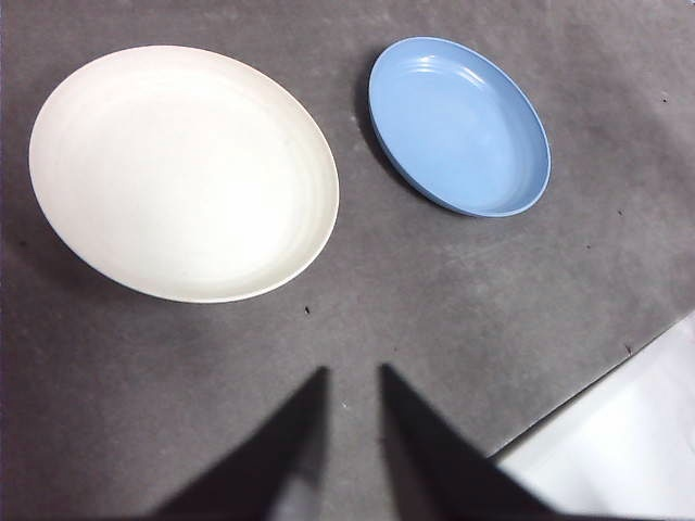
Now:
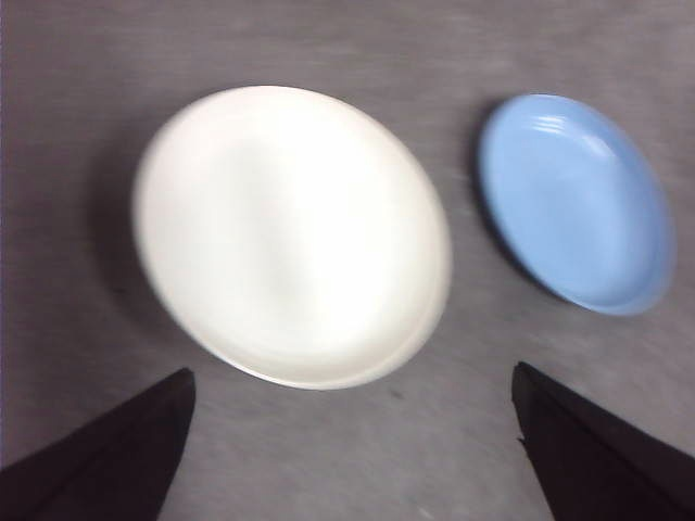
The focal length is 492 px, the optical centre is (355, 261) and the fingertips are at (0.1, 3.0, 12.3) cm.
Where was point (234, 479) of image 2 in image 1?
[153, 397]
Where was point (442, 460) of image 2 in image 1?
[356, 360]
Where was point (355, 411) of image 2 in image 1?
[269, 328]
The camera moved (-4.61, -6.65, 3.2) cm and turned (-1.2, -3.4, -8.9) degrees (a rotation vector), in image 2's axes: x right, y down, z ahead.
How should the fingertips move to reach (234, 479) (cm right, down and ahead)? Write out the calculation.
Same point in image 1: (153, 397)
Lens distortion: small
Corrected for the turn = (153, 397) rotated by (1.2, 3.4, 8.9) degrees = (170, 353)
Parallax in y = 353 - 479 = -126 px
Pixels from centre = 353 - 261 = 92 px
Depth = (focal length * move down - pixels from centre * move ahead) / parallax = (492 * (-6.65) - 92 * 3.2) / (-126) = (-3271.8 - 294.4) / (-126) = -3566.2 / (-126) = 28.3 cm
Right of the camera = (x - centre x) * depth / focal length = (234 - 355) * 28.3 / 492 = -7.0 cm
Down from the camera = (y - centre y) * depth / focal length = (479 - 261) * 28.3 / 492 = 12.5 cm
From the fingertips = (right, down, depth) - fingertips = (-7.0, 12.5, 28.3) - (0.1, 3.0, 12.3) = (-7.1, 9.5, 16.0) cm
Would the fingertips close on that exact spot? no
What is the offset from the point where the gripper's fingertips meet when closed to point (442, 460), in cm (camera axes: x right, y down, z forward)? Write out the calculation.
Same point in image 1: (356, 360)
Lens distortion: small
Corrected for the turn = (356, 360) rotated by (1.2, 3.4, 8.9) degrees = (371, 351)
Parallax in y = 351 - 460 = -109 px
Pixels from centre = 351 - 261 = 90 px
Depth = (focal length * move down - pixels from centre * move ahead) / parallax = (492 * (-6.65) - 90 * 3.2) / (-109) = (-3271.8 - 288) / (-109) = -3559.8 / (-109) = 32.7 cm
Right of the camera = (x - centre x) * depth / focal length = (442 - 355) * 32.7 / 492 = 5.8 cm
Down from the camera = (y - centre y) * depth / focal length = (460 - 261) * 32.7 / 492 = 13.2 cm
From the fingertips = (right, down, depth) - fingertips = (5.8, 13.2, 32.7) - (0.1, 3.0, 12.3) = (5.7, 10.2, 20.4) cm
Would the fingertips close on that exact spot? no
